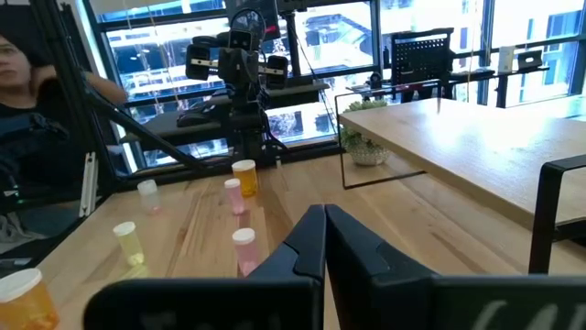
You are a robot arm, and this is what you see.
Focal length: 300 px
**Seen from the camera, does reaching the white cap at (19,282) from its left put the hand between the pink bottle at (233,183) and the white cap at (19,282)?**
no

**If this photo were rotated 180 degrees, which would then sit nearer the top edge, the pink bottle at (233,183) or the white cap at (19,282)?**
the white cap

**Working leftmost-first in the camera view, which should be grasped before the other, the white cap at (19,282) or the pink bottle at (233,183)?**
the white cap

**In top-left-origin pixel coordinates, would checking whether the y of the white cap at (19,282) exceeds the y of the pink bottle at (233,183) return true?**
yes

